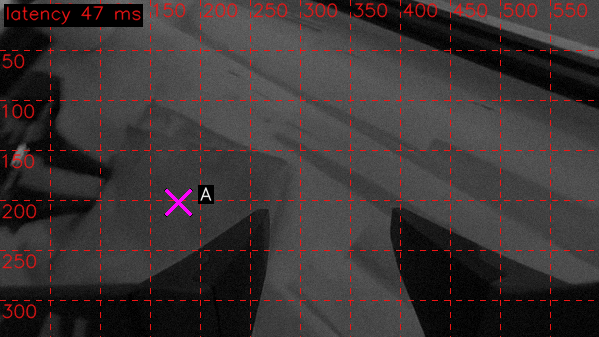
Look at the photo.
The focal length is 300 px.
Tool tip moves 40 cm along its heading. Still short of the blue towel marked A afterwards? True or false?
false
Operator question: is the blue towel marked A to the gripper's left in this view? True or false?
true
